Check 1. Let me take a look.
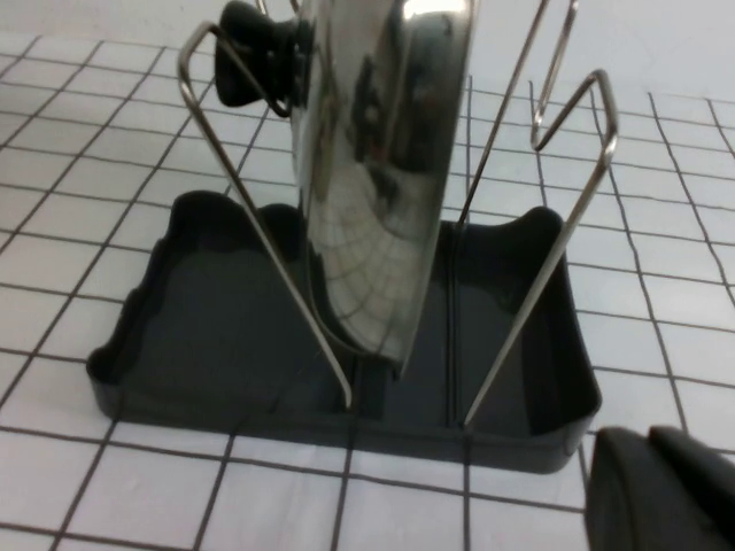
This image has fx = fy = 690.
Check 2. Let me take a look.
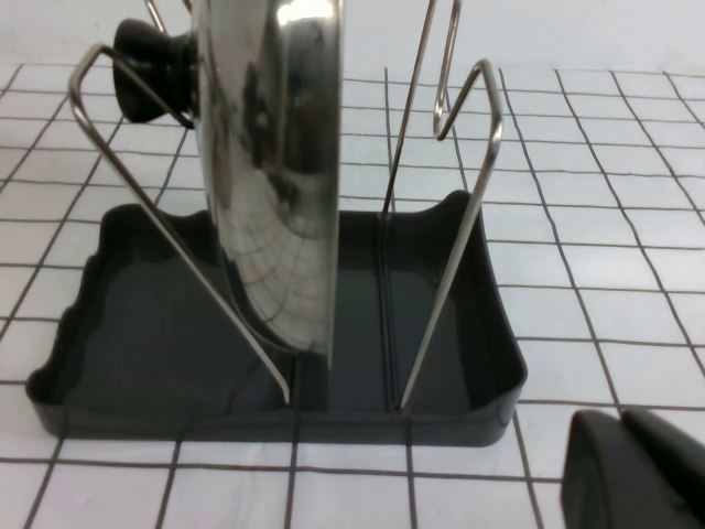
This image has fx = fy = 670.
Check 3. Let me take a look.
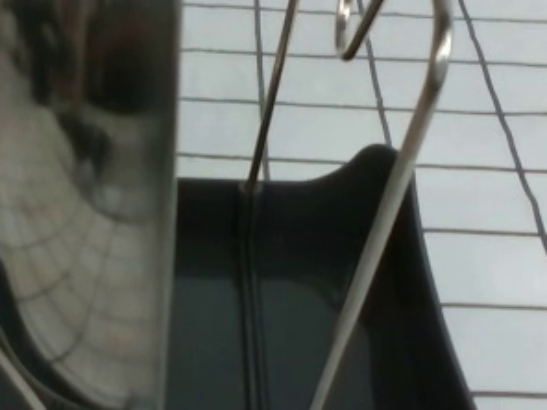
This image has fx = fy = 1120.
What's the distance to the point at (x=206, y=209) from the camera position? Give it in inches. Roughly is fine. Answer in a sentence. It's roughly 16 inches from the lens.
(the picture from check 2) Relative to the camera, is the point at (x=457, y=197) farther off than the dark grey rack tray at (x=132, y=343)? yep
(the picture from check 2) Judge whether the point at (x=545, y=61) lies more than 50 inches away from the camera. nope
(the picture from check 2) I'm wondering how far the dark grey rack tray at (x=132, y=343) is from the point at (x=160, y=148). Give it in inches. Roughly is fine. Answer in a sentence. That's roughly 7 inches.
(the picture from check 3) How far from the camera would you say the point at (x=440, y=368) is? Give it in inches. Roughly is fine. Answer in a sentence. The camera is 13 inches from the point at (x=440, y=368).
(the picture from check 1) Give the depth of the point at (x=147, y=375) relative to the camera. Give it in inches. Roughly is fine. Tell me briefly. Maybe 13 inches.
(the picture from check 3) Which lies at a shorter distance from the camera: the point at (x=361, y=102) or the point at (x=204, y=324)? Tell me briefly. Should be the point at (x=204, y=324).
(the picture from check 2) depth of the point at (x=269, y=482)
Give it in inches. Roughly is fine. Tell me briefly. Roughly 11 inches from the viewpoint.
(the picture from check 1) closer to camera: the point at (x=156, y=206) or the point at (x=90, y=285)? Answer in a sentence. The closer one is the point at (x=90, y=285).
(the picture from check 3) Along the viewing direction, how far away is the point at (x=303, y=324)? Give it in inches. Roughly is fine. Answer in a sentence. That's 15 inches.
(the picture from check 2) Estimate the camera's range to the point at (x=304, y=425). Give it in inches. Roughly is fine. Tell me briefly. 12 inches, roughly.
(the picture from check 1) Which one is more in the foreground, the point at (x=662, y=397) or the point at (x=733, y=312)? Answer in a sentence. The point at (x=662, y=397) is closer.
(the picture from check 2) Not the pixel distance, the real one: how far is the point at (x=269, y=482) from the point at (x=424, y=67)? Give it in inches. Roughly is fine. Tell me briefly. 16 inches or so.
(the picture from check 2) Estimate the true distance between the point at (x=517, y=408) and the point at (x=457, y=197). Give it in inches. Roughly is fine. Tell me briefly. roughly 5 inches
